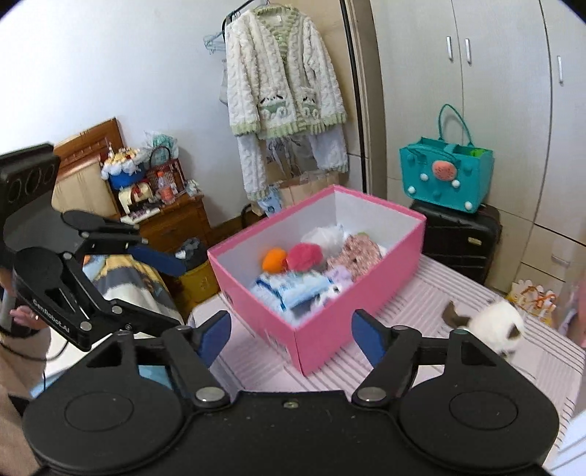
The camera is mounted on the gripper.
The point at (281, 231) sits 0.481 metres from the camera.
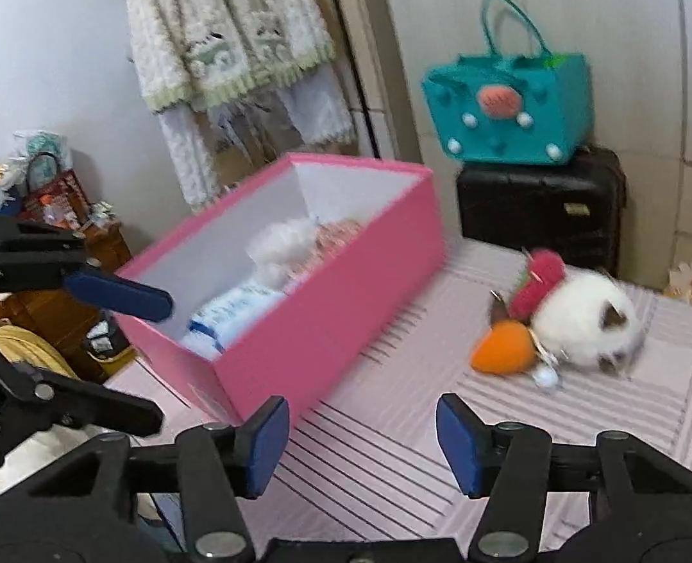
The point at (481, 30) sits 0.966 metres from the camera.
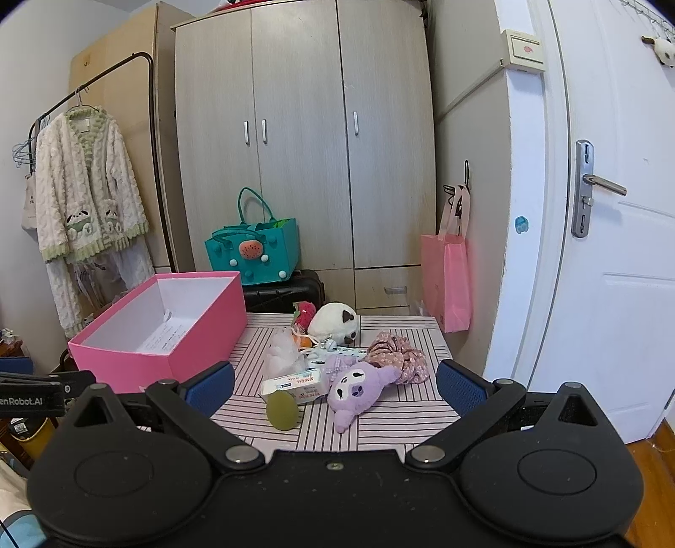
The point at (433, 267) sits 1.046 metres from the camera.
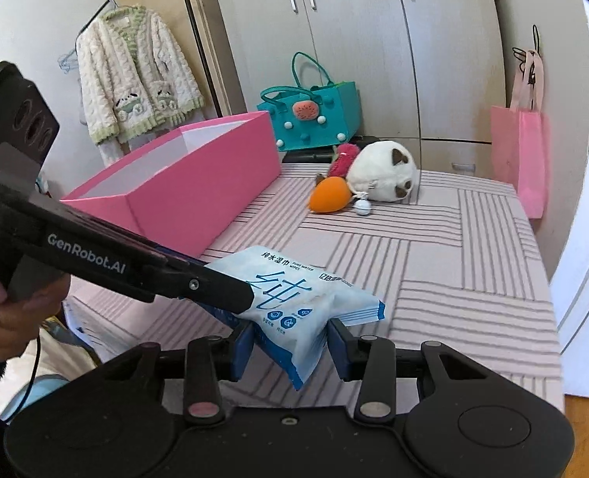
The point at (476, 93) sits 0.796 metres from the camera.
